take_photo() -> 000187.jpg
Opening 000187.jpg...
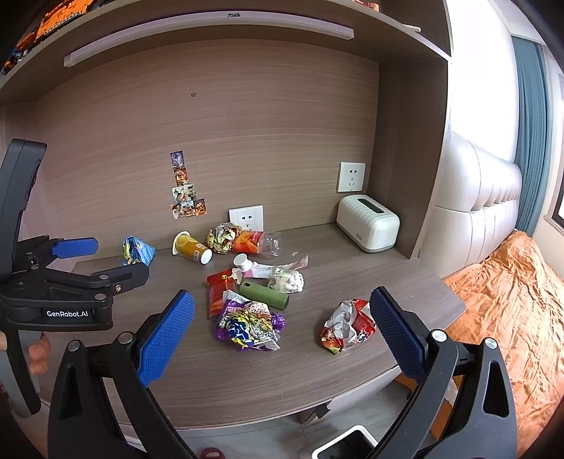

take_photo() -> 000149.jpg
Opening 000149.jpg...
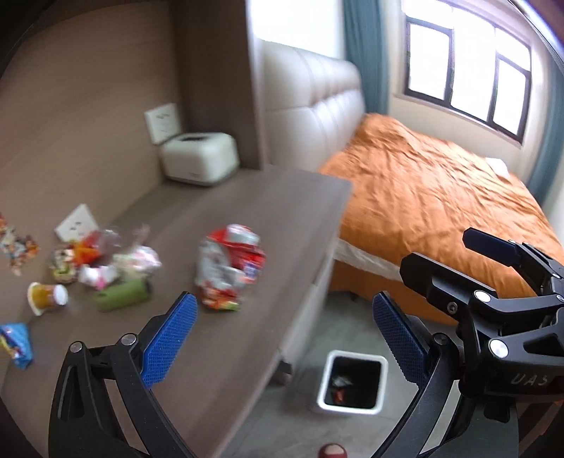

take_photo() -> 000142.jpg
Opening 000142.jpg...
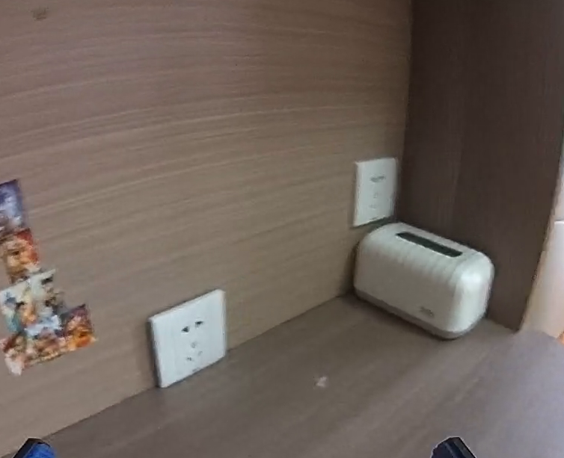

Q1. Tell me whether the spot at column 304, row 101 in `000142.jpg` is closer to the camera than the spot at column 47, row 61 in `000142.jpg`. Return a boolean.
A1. False

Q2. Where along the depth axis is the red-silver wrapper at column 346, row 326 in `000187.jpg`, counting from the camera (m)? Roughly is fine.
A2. The red-silver wrapper at column 346, row 326 in `000187.jpg` has a depth from the camera of 0.29 m.

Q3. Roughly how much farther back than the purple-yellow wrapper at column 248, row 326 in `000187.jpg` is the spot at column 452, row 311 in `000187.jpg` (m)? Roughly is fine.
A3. The additional distance from the camera to the spot at column 452, row 311 in `000187.jpg`, beyond the purple-yellow wrapper at column 248, row 326 in `000187.jpg`, is 0.06 m.

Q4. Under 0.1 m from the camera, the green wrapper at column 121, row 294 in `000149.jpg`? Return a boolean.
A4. False

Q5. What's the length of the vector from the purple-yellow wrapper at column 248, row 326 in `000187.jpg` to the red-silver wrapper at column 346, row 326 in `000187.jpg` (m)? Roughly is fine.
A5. From the purple-yellow wrapper at column 248, row 326 in `000187.jpg` to the red-silver wrapper at column 346, row 326 in `000187.jpg` it is 0.15 m.

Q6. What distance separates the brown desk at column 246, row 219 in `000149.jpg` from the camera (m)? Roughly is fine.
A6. The brown desk at column 246, row 219 in `000149.jpg` sits 0.35 m from the camera.

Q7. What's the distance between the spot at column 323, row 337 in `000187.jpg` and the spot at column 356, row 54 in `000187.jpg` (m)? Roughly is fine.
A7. The estimated distance from the spot at column 356, row 54 in `000187.jpg` to the spot at column 323, row 337 in `000187.jpg` is 0.62 m.

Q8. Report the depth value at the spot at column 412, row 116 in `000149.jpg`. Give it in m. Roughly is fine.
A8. The spot at column 412, row 116 in `000149.jpg` is at a depth of 1.70 m.

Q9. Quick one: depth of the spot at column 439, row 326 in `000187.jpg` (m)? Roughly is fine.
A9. Along the camera's viewing axis, the spot at column 439, row 326 in `000187.jpg` is 0.31 m out.

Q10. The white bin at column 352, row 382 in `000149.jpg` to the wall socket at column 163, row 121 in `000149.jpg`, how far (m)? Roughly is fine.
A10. Measured in 3D, the distance from the white bin at column 352, row 382 in `000149.jpg` to the wall socket at column 163, row 121 in `000149.jpg` is 1.09 m.

